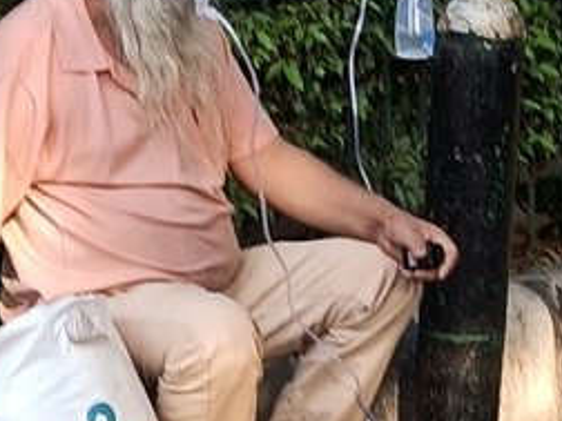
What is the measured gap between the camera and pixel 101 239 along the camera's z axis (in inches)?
165

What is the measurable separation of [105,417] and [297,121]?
53.7 inches

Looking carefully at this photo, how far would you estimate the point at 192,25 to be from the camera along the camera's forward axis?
4274mm

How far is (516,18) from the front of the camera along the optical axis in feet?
14.9

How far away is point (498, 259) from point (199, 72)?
724mm

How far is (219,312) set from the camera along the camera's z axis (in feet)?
13.3

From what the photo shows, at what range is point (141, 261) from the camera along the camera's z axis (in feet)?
13.8

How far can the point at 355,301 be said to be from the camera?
441 centimetres

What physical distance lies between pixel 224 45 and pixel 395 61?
90 centimetres

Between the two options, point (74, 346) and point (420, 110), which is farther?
point (420, 110)

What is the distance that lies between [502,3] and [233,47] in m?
0.59

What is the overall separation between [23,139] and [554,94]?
178 cm

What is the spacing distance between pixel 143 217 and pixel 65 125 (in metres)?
0.22

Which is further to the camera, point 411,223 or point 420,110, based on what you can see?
point 420,110

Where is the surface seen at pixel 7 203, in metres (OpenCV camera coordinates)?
(-0.48, -0.01, 4.10)

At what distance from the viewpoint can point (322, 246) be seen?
447 cm

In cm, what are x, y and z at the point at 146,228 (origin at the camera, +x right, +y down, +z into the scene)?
(-24, 3, 422)

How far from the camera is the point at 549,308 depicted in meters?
5.09

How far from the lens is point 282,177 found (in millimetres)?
4569

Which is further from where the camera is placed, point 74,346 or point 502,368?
point 502,368

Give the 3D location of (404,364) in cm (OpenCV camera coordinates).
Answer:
(25, 31, 480)
